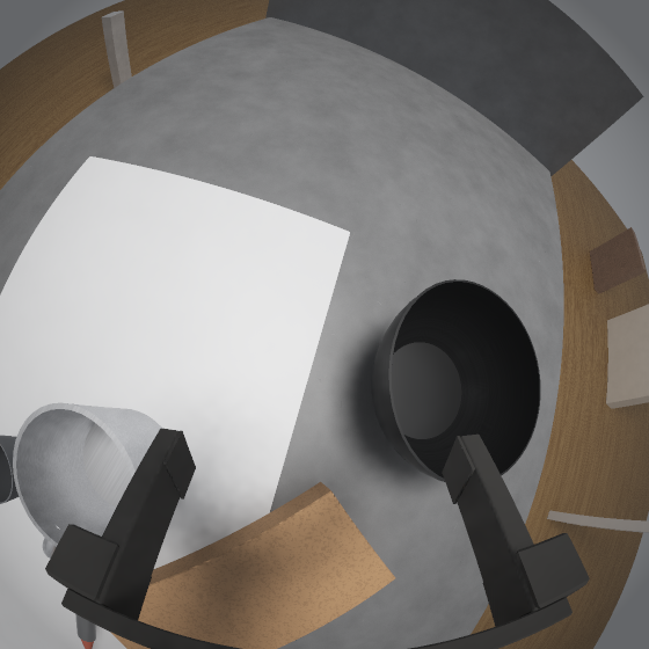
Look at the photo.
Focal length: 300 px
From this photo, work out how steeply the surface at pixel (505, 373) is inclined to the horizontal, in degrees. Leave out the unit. 73
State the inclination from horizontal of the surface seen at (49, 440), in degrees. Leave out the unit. 90
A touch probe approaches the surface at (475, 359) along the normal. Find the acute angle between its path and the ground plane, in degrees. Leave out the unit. 32
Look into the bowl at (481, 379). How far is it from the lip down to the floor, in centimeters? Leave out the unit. 7
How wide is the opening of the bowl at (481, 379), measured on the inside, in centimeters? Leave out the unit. 14
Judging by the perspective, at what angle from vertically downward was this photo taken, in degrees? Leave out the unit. 22
